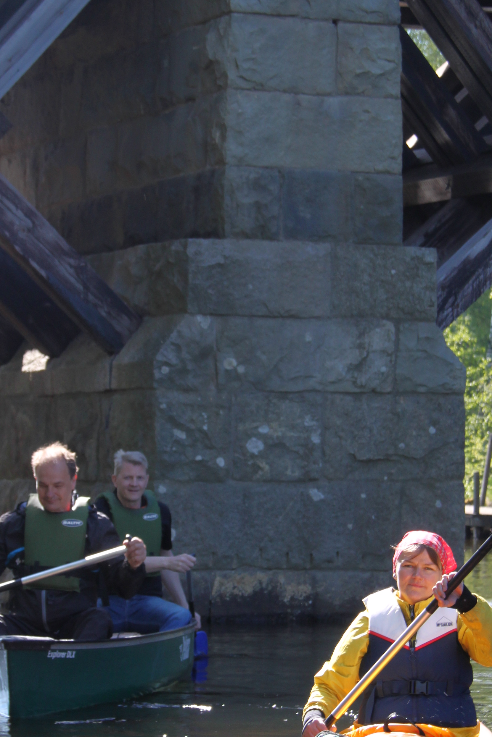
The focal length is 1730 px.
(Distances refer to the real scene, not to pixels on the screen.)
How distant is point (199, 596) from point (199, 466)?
0.83 meters

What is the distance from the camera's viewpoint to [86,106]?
1269cm

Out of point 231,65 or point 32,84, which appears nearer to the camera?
point 231,65

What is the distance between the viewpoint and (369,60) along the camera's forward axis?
11358 millimetres

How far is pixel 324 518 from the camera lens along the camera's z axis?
437 inches

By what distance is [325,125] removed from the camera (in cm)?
1122

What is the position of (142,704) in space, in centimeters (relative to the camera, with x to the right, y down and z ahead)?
(-52, 170, 874)

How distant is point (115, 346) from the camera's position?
441 inches

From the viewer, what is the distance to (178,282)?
1080 centimetres

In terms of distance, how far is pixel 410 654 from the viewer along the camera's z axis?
6346 mm

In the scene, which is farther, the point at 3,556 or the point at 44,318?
the point at 44,318

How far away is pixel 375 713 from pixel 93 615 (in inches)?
105

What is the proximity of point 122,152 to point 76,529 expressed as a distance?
4116 millimetres

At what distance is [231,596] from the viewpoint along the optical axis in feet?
35.8

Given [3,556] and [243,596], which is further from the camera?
[243,596]

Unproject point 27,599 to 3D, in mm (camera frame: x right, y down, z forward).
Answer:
(-1119, 1184, 8815)

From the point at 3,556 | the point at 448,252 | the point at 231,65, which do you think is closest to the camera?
the point at 3,556

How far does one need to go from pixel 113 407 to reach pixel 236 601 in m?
1.47

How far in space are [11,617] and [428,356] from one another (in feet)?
12.5

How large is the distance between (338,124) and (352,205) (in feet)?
1.74

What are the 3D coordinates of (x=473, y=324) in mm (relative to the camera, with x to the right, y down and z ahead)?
(5375, -1035, 41341)

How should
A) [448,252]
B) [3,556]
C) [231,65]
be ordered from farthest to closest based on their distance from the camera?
[448,252] → [231,65] → [3,556]

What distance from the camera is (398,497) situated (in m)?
11.3
